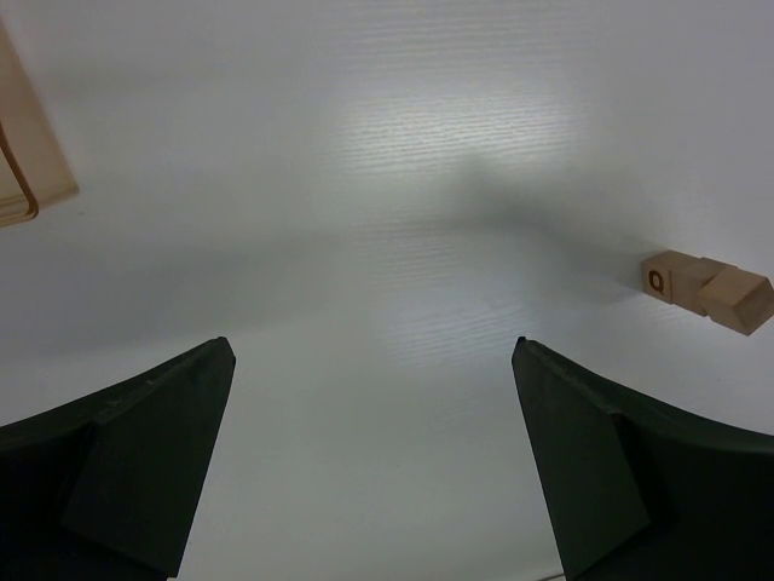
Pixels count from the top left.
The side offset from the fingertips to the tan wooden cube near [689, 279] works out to 222 mm to the right.
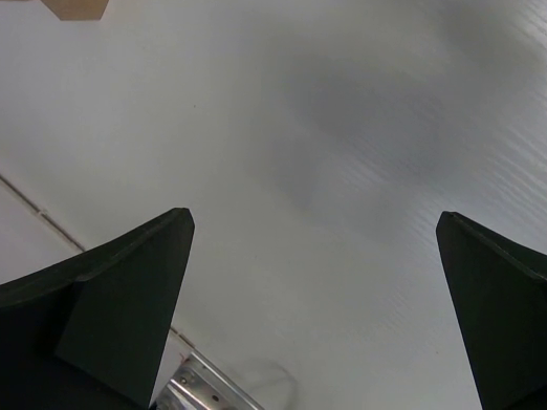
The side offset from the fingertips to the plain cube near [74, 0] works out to 143 mm to the left.
